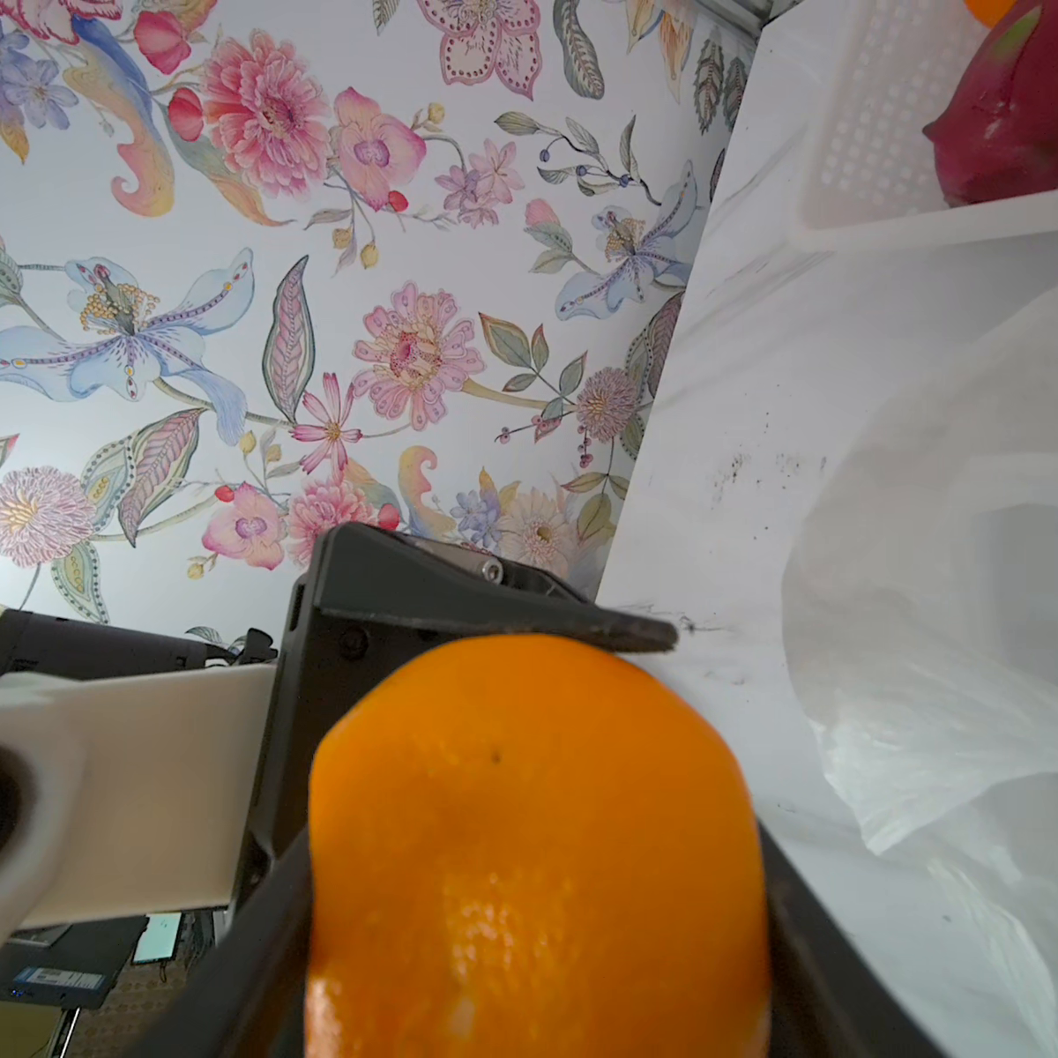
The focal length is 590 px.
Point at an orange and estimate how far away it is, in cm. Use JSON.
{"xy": [538, 872], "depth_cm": 6.6}
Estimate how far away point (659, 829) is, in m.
0.071
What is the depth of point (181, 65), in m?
0.550
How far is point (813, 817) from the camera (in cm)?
42.9
